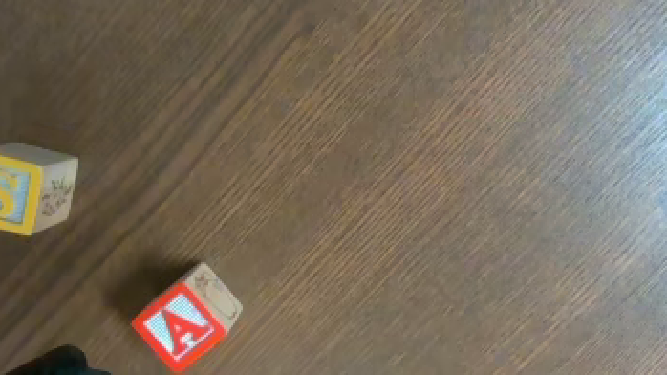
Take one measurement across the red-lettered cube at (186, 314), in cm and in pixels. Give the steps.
Actual size ≈ 3.0 cm
Edge pixels: (167, 292), (213, 346)
Size in pixels = √((213 - 167)² + (346 - 292)²) = 71 px
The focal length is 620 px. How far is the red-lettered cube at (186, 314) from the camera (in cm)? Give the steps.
Distance from the camera = focal length × actual size / size in pixels = 620 × 3.0 / 71 = 26.2 cm
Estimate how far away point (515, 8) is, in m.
0.28
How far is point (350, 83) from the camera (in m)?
0.28
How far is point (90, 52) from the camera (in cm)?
27.7
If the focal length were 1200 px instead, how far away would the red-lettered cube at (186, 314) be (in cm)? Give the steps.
Distance from the camera = focal length × actual size / size in pixels = 1200 × 3.0 / 71 = 50.7 cm
